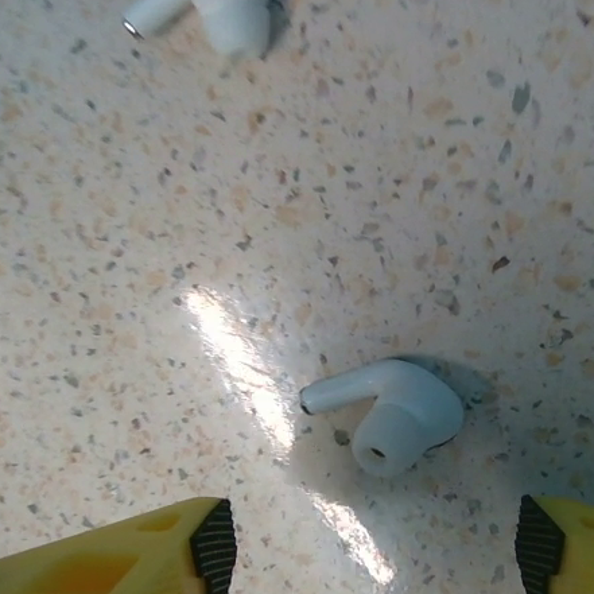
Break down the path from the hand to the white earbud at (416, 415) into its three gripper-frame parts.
0.8 centimeters right; 1.2 centimeters up; 1.6 centimeters forward
